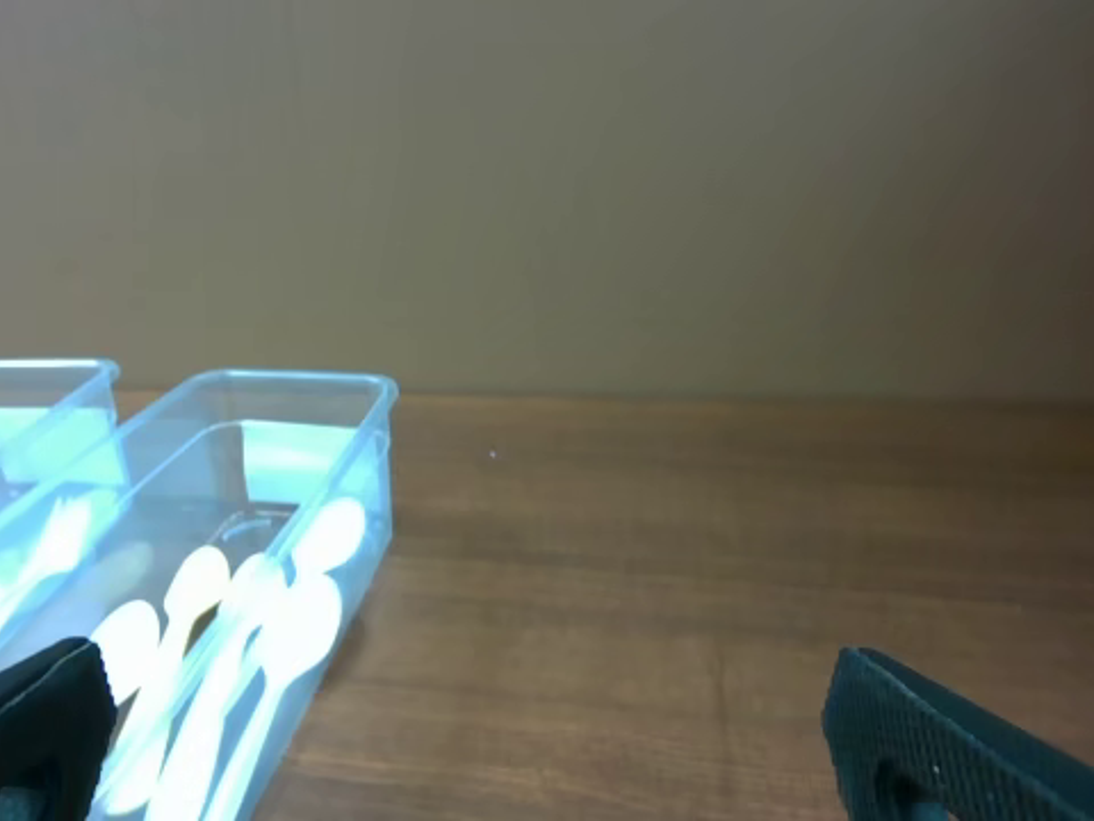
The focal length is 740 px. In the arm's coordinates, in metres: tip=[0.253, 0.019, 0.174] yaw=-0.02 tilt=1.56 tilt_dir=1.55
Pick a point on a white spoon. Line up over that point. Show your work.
White spoon: pixel (258, 582)
Spot straight below the gripper: below the image
Offset right in the image ≈ -0.079 m
Offset up in the image ≈ 0.139 m
Image right, in the arm's axes = (cos(yaw), sin(yaw)) = (cos(-0.02), sin(-0.02)) = (1.000, -0.020)
Image up, in the arm's axes = (-sin(yaw), cos(yaw)) = (0.020, 1.000)
Move = offset right × image right + offset up × image up = -0.079 × (1.000, -0.020) + 0.139 × (0.020, 1.000) = (-0.076, 0.141) m
Target = tip + move = (0.253, 0.019) + (-0.076, 0.141) = (0.177, 0.160) m
Distance to move = √((-0.076)² + 0.141²) = 0.160 m
Lined up before moving (within 0.02 m)? 0.160 ≥ 0.02, so no
